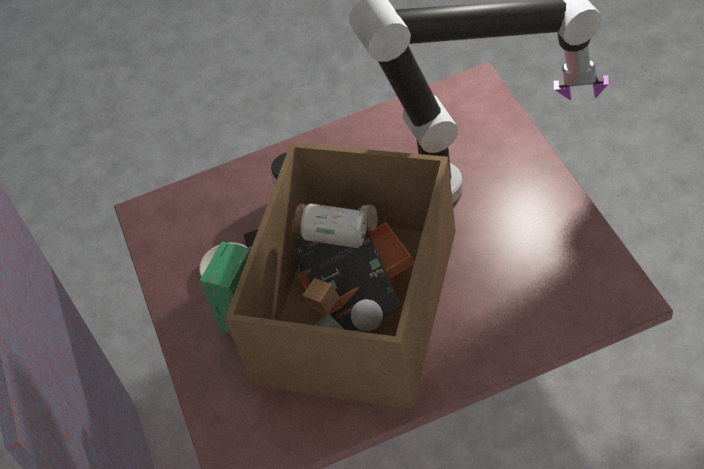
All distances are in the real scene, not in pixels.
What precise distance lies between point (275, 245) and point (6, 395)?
598 mm

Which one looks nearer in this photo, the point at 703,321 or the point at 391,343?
the point at 391,343

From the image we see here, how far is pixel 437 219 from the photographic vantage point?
1881 millimetres

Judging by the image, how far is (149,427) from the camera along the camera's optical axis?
9.116 feet

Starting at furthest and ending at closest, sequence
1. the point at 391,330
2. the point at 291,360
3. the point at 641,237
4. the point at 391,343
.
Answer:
1. the point at 641,237
2. the point at 391,330
3. the point at 291,360
4. the point at 391,343

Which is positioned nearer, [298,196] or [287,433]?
[287,433]

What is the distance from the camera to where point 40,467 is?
59.54 inches

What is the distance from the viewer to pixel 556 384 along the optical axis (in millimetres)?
2693

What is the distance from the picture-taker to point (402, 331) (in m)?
1.70

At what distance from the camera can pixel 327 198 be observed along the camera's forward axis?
6.838 ft

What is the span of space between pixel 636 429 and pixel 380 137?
3.223ft

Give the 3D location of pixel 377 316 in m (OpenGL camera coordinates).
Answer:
(0.045, -0.145, -1.867)

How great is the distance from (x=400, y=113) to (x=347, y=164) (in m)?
0.36

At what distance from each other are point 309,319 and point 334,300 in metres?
0.14

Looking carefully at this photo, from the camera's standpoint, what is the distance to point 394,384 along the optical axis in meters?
1.80

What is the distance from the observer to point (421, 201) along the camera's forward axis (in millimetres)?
2019

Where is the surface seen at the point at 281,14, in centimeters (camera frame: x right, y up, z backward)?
(-24.7, 77.6, -373.6)
